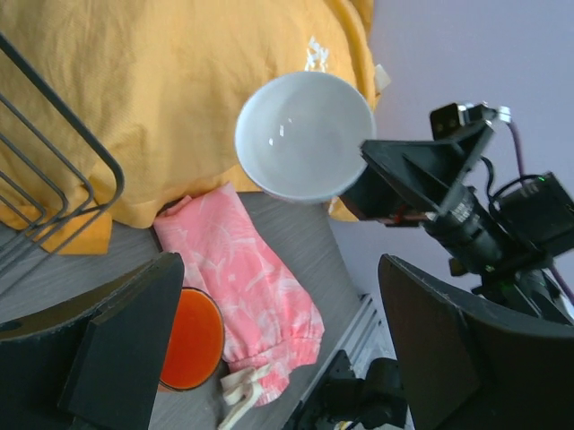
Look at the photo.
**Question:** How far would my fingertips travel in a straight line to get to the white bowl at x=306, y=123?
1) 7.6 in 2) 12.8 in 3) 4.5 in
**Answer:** 1) 7.6 in

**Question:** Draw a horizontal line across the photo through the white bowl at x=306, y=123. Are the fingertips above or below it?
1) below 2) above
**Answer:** 1) below

